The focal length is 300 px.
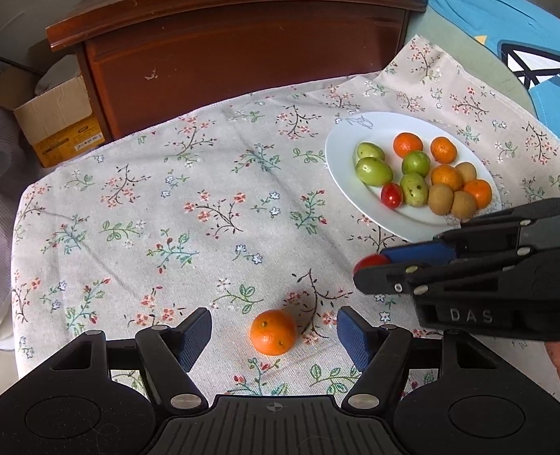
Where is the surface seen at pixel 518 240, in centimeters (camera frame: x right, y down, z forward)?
(12.8, 0.6, 12.5)

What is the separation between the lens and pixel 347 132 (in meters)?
0.321

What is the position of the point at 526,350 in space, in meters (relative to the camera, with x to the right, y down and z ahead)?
(0.212, 0.102, 0.179)

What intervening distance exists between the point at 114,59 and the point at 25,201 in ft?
0.605

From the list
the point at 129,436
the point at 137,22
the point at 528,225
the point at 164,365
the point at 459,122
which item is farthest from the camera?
the point at 459,122

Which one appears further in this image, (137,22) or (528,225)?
(137,22)

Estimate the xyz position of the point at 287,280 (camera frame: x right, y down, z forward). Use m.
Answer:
(0.005, 0.039, 0.223)

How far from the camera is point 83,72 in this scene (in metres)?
0.244

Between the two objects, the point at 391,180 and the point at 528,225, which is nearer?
the point at 528,225

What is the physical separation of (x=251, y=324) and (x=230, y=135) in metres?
0.210

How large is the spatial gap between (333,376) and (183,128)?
0.964 ft

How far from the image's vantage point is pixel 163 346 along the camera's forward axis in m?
0.085

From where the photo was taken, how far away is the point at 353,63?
0.398 meters

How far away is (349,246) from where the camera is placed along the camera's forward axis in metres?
0.245

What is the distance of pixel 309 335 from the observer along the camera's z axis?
199mm

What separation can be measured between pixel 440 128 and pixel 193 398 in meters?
0.423

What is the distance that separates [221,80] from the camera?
0.333 metres

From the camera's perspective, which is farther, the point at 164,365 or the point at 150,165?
the point at 150,165

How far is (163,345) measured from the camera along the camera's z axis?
86 millimetres

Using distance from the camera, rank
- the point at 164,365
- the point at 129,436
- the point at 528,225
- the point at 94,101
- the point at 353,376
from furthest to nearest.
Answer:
the point at 94,101 > the point at 353,376 > the point at 528,225 > the point at 164,365 > the point at 129,436

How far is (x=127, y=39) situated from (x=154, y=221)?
19.4cm

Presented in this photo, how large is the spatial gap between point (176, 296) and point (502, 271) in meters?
0.205

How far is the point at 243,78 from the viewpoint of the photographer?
0.346 metres
